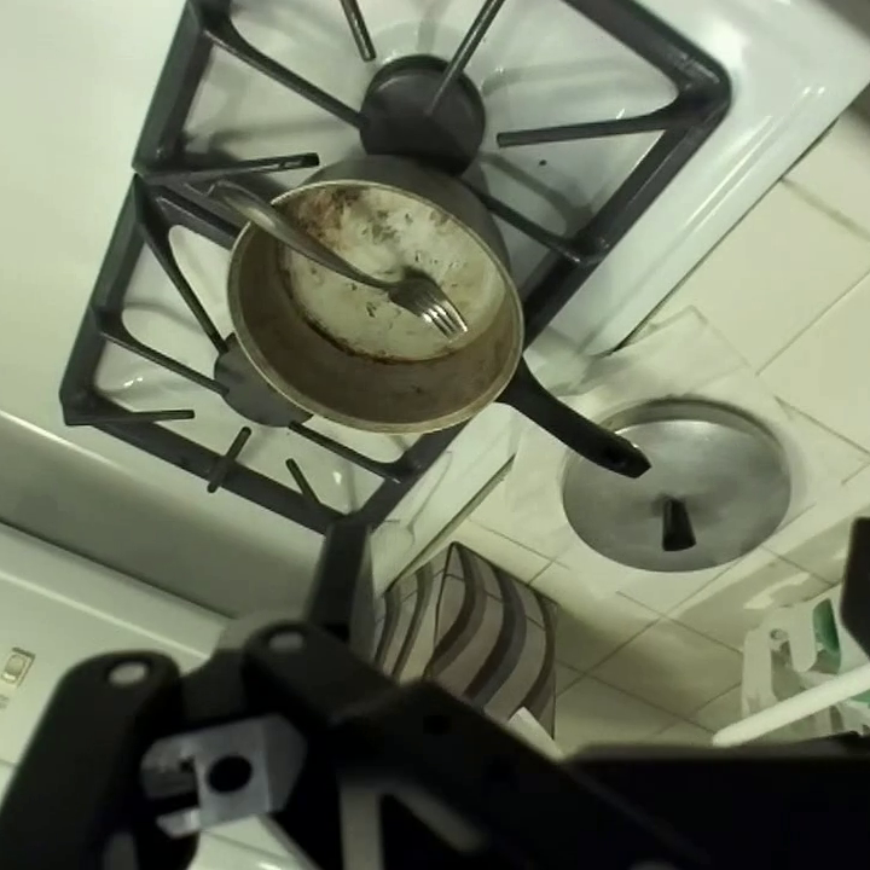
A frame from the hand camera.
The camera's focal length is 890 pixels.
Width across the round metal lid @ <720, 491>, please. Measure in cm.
It's about 15.6 centimeters across.
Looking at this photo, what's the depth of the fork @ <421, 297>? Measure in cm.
The depth is 52.3 centimeters.
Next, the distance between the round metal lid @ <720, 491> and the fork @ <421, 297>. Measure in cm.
roughly 24.5 centimeters
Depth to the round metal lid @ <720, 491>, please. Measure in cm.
The round metal lid @ <720, 491> sits about 60.0 centimeters away.
